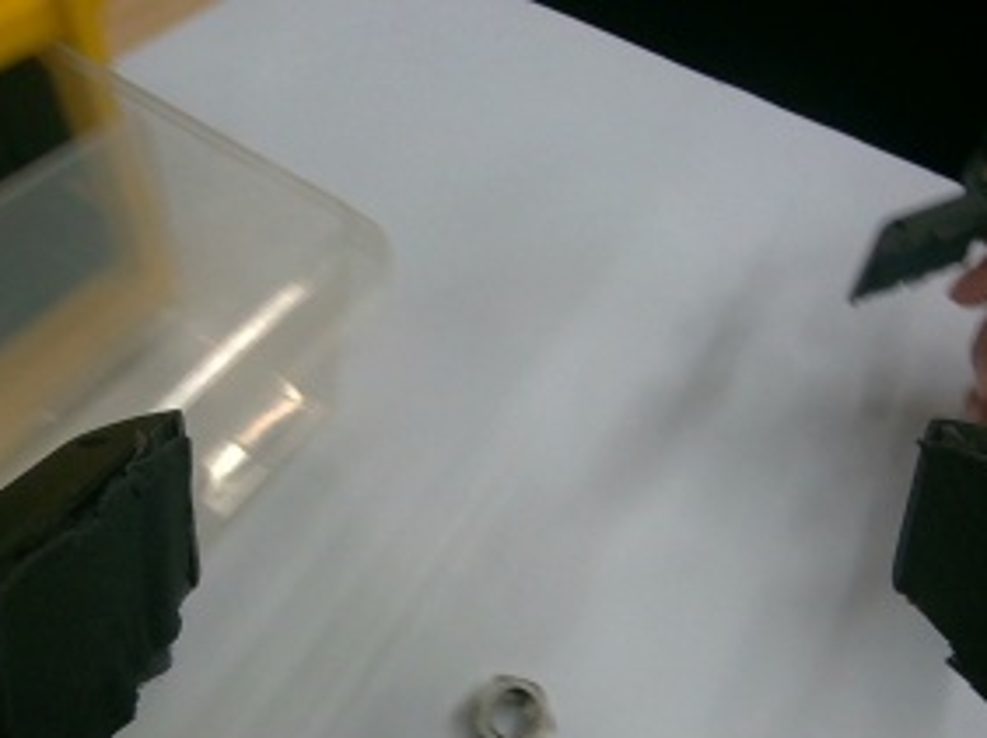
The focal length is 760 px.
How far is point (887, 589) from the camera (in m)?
0.262
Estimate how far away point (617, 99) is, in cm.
40.4
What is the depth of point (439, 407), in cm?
27.7
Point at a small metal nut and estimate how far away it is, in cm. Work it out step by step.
Location: (516, 715)
Endpoints: (476, 701), (548, 737)
Apparent span = √((548 - 476)² + (737 - 701)²) = 80 px
Real span ≈ 2.2 cm
Depth = focal length · real span / apparent span = 760 · 2.2 / 80 = 20.9 cm
